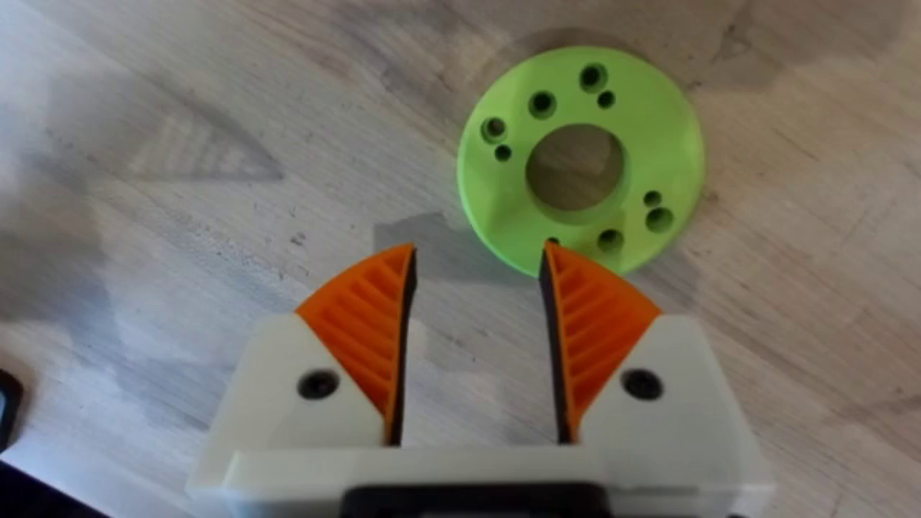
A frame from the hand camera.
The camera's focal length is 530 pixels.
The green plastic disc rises two centimetres from the table.
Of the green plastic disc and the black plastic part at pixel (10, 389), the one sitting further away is the black plastic part.
